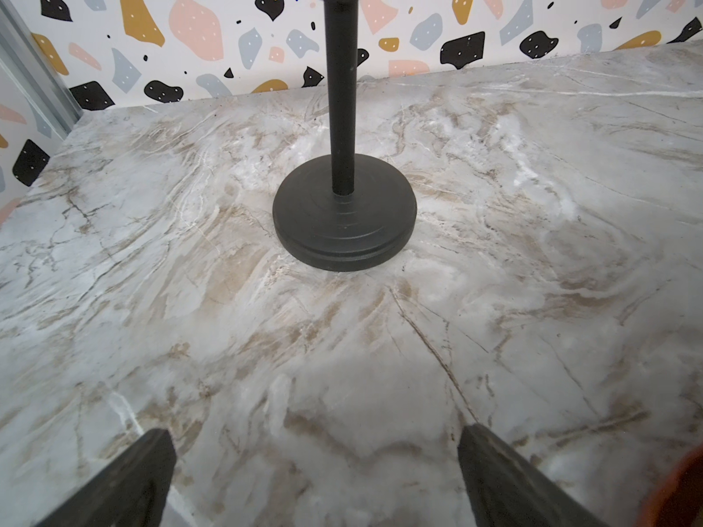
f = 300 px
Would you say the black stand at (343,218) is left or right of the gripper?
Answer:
The answer is right.
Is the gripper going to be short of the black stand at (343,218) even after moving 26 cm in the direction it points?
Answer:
No
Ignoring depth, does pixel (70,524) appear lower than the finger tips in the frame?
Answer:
Yes.
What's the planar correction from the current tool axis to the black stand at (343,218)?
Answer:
It's 1.9 cm right and 2.5 cm up.
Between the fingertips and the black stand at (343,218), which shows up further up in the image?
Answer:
The black stand at (343,218) is further up in the image.
